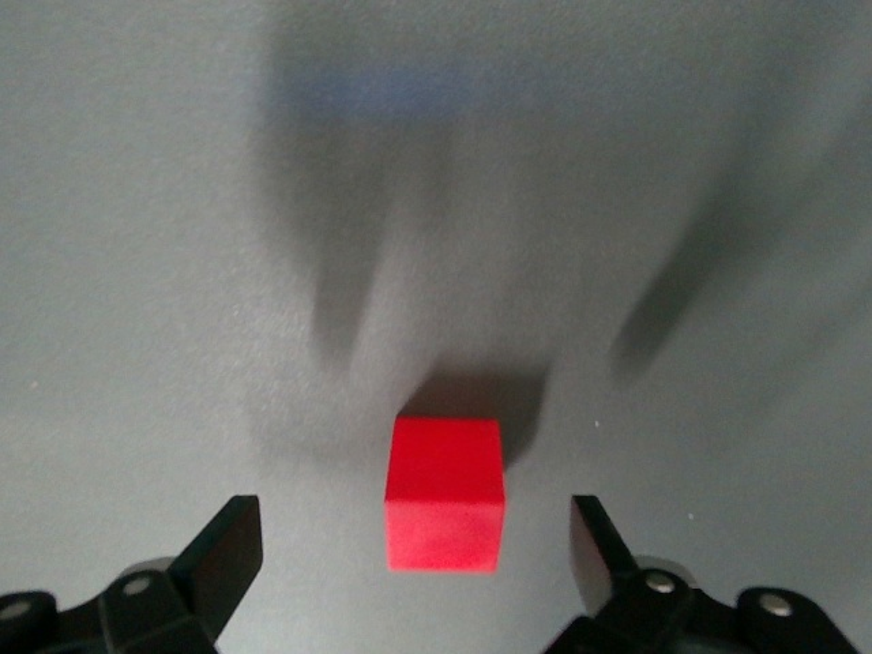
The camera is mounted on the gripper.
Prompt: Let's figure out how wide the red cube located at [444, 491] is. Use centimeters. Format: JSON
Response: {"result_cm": 3.3}

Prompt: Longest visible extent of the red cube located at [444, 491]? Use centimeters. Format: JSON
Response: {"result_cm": 4.7}

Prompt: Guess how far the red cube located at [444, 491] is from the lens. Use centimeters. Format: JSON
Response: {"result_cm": 15.0}

